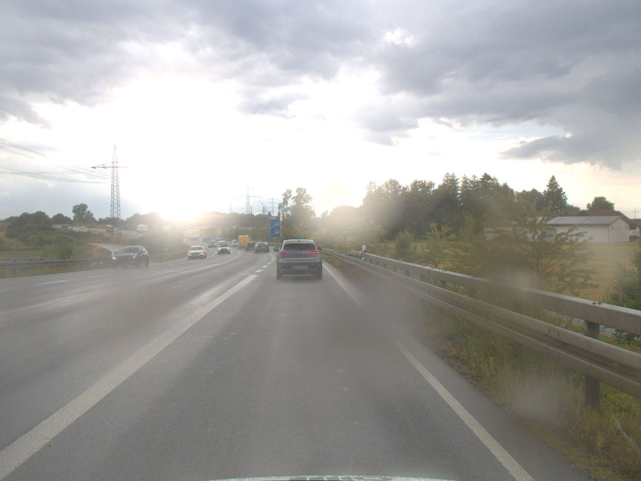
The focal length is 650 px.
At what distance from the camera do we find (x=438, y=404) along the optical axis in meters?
5.92

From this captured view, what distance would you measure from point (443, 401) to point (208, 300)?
10973 mm

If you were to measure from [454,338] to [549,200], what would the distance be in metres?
23.0

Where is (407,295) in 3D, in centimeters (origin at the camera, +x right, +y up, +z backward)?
(183, -110, -1363)

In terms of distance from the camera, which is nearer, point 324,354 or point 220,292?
point 324,354

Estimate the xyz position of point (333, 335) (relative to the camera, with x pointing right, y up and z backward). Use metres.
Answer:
(0.21, -1.45, -10.36)

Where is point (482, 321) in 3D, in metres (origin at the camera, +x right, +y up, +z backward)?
(2.08, -0.98, -8.33)

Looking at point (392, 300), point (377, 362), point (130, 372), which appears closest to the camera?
point (130, 372)

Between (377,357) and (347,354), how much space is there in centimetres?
40

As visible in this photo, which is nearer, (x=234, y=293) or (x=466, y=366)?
(x=466, y=366)

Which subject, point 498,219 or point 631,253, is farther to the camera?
point 498,219

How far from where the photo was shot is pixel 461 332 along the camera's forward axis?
10.1 m

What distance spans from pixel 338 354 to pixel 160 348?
8.08 ft

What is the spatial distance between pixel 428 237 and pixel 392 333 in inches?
1702

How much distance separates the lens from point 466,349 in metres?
8.98

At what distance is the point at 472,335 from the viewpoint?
9084mm

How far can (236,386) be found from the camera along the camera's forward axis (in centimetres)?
670

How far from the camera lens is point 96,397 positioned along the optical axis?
6115 millimetres

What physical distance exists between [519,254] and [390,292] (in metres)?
18.7

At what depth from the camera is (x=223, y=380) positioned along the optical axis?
6975mm

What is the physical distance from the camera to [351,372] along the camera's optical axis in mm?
7437

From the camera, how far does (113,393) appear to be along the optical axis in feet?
20.8

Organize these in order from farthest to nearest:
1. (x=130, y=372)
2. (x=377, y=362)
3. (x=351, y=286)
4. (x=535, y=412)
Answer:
(x=351, y=286), (x=377, y=362), (x=130, y=372), (x=535, y=412)
